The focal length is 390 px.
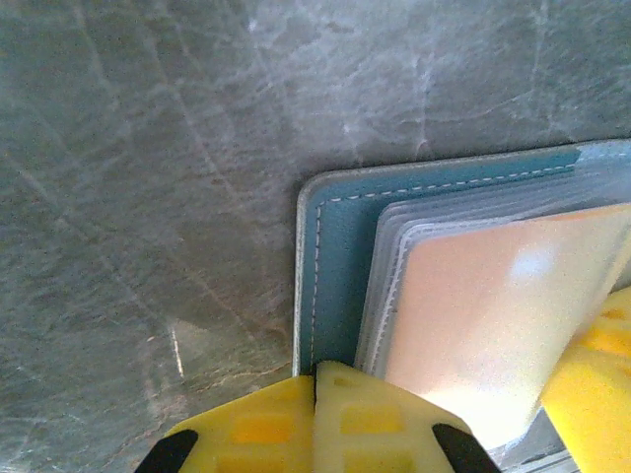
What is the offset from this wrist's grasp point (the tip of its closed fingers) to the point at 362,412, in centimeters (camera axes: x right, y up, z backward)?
(0.8, 0.3, 2.4)

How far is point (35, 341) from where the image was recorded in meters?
0.064

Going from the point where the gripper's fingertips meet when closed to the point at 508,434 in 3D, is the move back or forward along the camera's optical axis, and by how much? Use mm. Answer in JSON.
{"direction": "forward", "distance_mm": 22}

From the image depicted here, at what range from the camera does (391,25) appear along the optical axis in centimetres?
5.5

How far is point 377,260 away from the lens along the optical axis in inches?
2.75

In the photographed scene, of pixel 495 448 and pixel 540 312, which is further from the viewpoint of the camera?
pixel 495 448

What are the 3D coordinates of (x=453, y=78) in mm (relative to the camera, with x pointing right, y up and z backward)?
(23, 26, -63)

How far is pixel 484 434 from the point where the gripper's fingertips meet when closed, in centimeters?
5.7

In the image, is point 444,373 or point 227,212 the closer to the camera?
point 227,212

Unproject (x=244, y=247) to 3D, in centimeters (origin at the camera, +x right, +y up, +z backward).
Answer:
(-1.2, -0.2, -6.8)

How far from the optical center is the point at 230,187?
2.39 inches

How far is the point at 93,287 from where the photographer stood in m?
0.062

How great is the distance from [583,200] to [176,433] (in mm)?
85

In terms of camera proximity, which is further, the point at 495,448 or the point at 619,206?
the point at 495,448

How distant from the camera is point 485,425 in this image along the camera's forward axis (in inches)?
4.25

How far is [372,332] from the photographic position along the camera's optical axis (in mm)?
76

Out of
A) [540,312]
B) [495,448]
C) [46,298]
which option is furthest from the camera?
[495,448]

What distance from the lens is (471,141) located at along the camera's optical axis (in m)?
0.071

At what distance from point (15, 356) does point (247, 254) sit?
4.2 cm

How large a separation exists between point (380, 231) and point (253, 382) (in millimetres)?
48

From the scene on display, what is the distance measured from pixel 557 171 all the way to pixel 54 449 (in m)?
0.119

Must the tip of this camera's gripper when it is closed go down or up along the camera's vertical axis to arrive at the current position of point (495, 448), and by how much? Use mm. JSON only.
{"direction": "down", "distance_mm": 31}

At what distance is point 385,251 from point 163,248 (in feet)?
0.122

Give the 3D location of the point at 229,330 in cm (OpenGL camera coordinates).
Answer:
(-1.6, -1.9, -7.8)

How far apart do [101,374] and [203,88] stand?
57 mm

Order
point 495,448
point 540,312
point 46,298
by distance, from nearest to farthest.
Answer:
point 46,298 < point 540,312 < point 495,448

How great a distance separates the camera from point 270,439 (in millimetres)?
69
